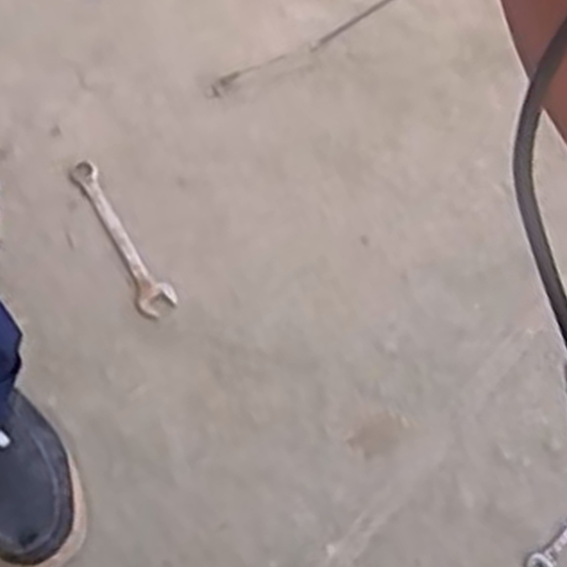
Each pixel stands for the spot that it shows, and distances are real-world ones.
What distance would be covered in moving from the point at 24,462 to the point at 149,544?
12.2cm

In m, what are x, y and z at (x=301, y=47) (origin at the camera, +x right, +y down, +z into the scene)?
(0.020, -0.260, 1.188)

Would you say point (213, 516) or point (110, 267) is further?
point (110, 267)

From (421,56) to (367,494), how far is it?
1.680 ft

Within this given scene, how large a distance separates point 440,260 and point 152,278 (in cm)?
27.9

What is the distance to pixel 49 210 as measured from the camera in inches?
41.50

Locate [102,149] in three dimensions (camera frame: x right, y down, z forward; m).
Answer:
(-0.184, -0.136, 1.098)

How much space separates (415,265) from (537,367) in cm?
15.5

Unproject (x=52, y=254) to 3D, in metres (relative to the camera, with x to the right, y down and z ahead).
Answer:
(-0.220, -0.027, 1.028)

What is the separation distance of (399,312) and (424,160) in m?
0.184

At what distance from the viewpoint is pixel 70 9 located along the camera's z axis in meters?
1.202

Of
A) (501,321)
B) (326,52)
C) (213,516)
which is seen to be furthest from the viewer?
(326,52)

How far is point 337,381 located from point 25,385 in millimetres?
274

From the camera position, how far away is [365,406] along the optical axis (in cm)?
94.6

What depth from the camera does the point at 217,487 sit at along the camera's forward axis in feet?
2.951

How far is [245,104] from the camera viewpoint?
113.5 centimetres

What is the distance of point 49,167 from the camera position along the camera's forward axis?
1082 millimetres

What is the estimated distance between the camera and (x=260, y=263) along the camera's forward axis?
40.33 inches

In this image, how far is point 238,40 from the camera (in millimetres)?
1188

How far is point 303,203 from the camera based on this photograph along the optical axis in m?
1.064

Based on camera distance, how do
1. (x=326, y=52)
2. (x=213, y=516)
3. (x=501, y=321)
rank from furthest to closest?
(x=326, y=52) > (x=501, y=321) > (x=213, y=516)

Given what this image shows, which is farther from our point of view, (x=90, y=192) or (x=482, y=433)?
(x=90, y=192)

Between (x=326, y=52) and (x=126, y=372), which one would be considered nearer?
(x=126, y=372)
